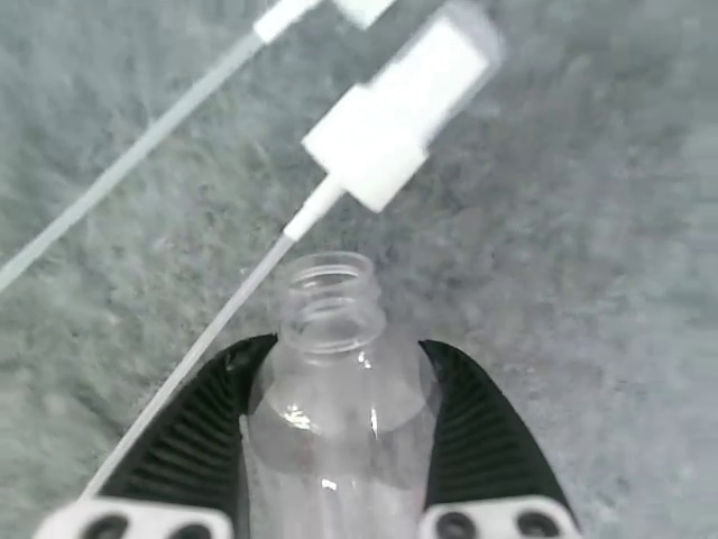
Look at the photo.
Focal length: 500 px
- If you measured straight from pixel x=429, y=149 to pixel x=484, y=24 with a ruler, what would you get (mm)? Roughly is fine. Spell it out.
- Twenty-nine millimetres
- is pixel x=486, y=375 closer than 70 millimetres to the camera
Write 1 for yes and 0 for no.
- 0
- Guess how far pixel x=227, y=228 is from the lens. I need it in mm. Roughly is fine. Spell it out.
- One hundred twenty-six millimetres
- From this vantage point, how far off is pixel x=509, y=172 (mm)? Roughly is fine. Spell it out.
- One hundred twenty-five millimetres
